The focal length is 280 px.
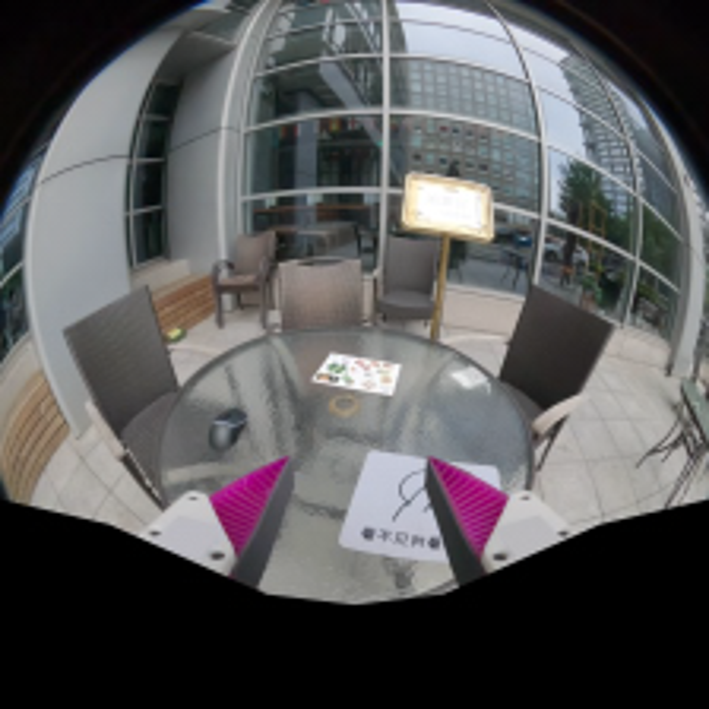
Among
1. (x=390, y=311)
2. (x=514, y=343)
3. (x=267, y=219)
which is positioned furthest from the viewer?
(x=267, y=219)

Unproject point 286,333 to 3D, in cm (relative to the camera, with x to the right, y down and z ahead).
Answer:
(-24.7, -7.1, 97.6)

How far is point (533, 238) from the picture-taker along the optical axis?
7.950 feet

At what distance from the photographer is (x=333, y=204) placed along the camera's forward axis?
2867mm

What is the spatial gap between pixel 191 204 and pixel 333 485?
370.6cm

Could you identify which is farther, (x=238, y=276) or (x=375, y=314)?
(x=238, y=276)

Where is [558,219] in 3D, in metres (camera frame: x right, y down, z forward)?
(2.280, -1.497, 2.163)

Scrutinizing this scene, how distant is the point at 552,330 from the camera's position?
1.040 meters

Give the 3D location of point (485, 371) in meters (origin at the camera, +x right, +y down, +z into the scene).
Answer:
(0.397, 0.055, 0.776)

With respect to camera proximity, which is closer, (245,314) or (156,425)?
(156,425)

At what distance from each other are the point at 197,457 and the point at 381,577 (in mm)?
414

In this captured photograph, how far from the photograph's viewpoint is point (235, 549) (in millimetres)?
69

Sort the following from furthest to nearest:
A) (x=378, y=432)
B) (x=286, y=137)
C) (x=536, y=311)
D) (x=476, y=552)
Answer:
1. (x=286, y=137)
2. (x=536, y=311)
3. (x=378, y=432)
4. (x=476, y=552)

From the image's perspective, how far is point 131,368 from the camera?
0.945 meters

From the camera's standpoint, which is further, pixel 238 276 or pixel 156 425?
pixel 238 276

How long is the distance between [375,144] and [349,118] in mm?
477

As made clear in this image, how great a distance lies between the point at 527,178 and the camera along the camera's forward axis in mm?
2043

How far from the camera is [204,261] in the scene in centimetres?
299.8

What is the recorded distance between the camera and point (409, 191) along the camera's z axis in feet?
3.687

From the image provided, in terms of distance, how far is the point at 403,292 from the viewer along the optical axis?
262.8 centimetres

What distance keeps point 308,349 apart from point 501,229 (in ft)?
9.086

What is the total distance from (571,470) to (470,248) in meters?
2.456

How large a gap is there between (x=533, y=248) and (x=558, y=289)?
612 mm
